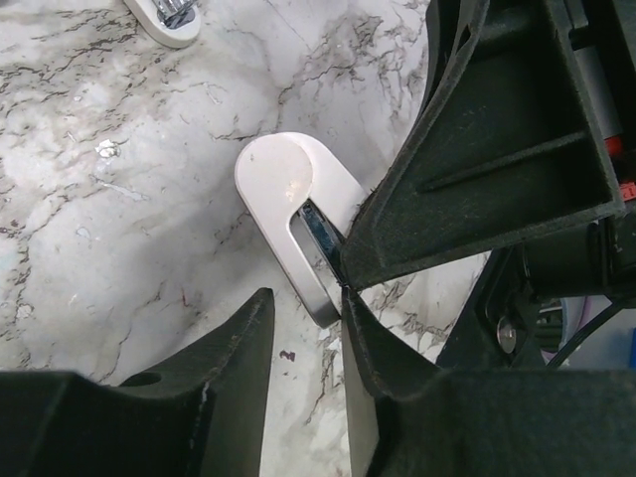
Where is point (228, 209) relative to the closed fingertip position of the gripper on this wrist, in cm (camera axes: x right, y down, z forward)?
(-3.8, -3.4, 5.4)

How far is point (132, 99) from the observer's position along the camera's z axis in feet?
0.597

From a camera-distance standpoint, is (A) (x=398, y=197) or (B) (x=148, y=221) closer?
(A) (x=398, y=197)

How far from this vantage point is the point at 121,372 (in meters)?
0.161

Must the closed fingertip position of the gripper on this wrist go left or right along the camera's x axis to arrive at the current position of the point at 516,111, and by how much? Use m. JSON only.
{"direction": "right", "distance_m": 0.065}

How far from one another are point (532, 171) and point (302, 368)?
142mm

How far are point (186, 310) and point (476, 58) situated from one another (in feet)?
0.472

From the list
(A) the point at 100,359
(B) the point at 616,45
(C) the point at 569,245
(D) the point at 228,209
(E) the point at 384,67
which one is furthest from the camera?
(C) the point at 569,245

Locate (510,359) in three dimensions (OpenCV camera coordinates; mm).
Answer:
(158, 99, 347)

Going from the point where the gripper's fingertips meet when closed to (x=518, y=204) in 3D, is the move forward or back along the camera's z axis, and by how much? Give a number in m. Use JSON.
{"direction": "back", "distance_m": 0.018}

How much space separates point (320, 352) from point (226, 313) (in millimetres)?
59

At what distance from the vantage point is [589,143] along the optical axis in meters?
0.117

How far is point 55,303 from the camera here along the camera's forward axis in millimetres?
151

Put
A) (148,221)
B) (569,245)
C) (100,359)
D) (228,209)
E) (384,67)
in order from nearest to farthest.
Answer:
1. (100,359)
2. (148,221)
3. (228,209)
4. (384,67)
5. (569,245)

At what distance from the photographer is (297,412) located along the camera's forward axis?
21.0 cm

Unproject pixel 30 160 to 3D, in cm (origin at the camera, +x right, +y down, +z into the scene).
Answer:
(-10.2, -2.8, 15.4)

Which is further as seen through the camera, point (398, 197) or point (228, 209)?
point (228, 209)

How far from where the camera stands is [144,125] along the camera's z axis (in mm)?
184

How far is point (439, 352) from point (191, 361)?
0.244 m

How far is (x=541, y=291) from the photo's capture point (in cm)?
37.5

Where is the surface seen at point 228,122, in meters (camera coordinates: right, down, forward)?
(-0.044, -0.057, 0.212)

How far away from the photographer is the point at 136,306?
6.65 inches

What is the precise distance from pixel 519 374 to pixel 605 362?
1.953 feet

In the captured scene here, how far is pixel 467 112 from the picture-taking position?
132 mm

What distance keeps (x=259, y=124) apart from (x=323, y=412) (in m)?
0.153

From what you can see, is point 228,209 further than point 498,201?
Yes

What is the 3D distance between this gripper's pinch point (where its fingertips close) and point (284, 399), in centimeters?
8.2
